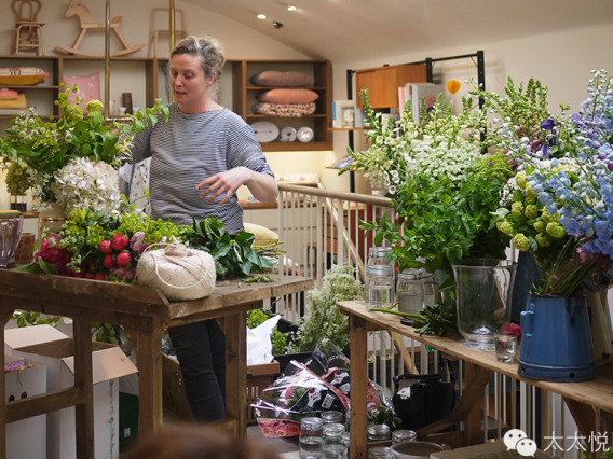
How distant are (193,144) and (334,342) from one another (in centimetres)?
143

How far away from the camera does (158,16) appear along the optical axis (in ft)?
27.3

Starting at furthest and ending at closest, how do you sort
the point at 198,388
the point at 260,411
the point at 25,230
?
the point at 25,230 → the point at 260,411 → the point at 198,388

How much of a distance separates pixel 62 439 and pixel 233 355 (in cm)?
75

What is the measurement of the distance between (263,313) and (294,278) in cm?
203

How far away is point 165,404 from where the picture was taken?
12.0 feet

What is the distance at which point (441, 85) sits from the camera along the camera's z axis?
672 cm

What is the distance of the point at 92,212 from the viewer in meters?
2.41

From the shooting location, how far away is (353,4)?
6561mm

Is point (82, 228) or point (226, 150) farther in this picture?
point (226, 150)

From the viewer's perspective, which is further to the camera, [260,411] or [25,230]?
[25,230]

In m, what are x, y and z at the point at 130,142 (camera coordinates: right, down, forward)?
(-0.57, -0.28, 2.71)

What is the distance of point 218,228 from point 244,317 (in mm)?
289

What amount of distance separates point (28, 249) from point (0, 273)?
10.3 inches

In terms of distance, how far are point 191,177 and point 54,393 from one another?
82cm

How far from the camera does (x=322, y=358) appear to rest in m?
3.60

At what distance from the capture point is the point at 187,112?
2.87m

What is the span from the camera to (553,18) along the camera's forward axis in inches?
208

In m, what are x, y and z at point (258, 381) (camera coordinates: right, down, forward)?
(-0.20, 0.64, 3.56)

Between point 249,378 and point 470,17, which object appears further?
point 470,17

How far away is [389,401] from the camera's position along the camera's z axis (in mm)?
3237

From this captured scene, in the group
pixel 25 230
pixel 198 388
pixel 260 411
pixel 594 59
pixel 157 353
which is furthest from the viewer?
pixel 25 230

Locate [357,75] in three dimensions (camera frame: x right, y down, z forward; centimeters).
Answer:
(46, -138, 759)
